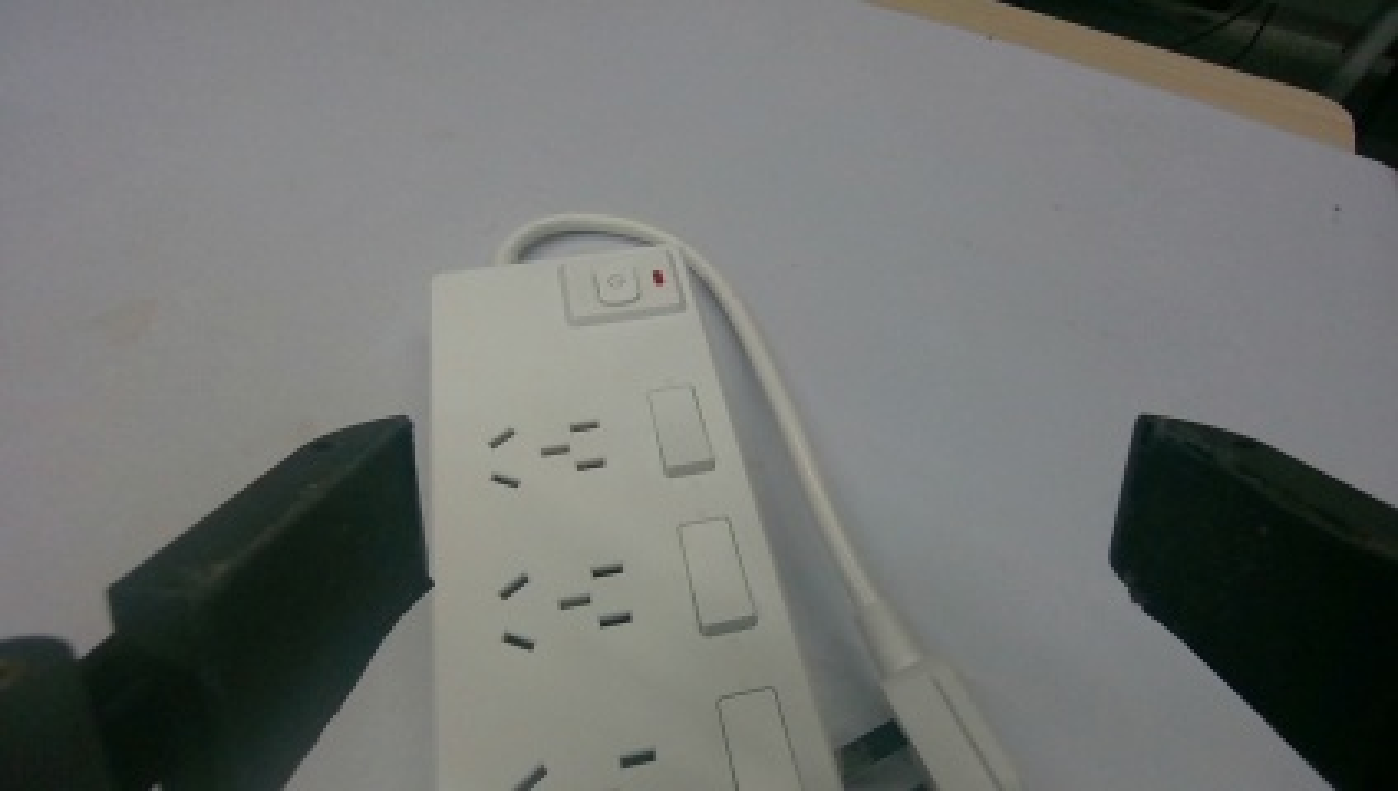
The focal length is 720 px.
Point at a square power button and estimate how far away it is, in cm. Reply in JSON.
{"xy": [618, 285], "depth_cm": 23.3}
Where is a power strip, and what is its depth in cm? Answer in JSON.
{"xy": [624, 683], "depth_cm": 16.5}
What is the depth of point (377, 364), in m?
0.245
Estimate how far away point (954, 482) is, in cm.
22.7
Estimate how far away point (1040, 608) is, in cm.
20.5
